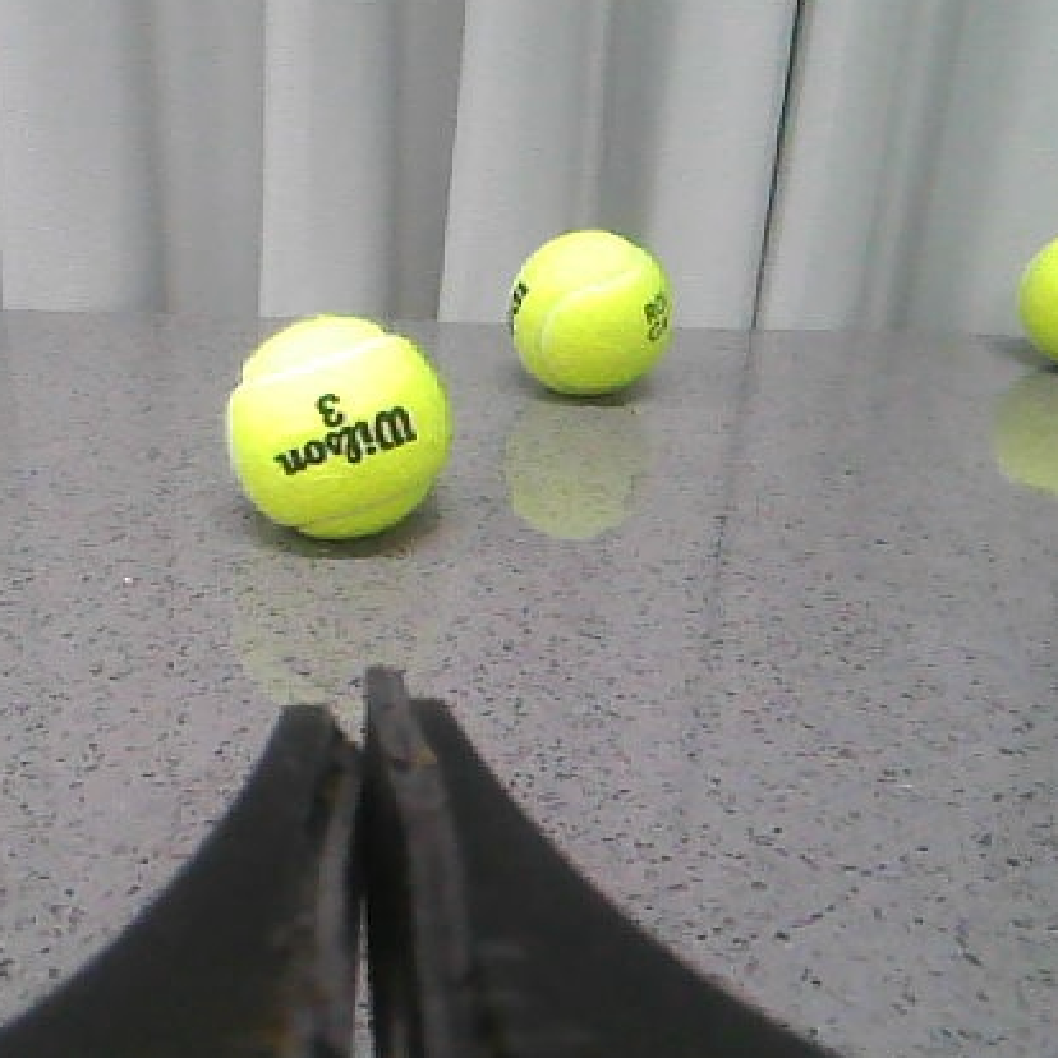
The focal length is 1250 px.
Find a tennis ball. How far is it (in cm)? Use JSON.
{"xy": [336, 417], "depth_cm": 36.9}
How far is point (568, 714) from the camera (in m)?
0.309
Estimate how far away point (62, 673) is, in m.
0.328
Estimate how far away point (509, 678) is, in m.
0.325
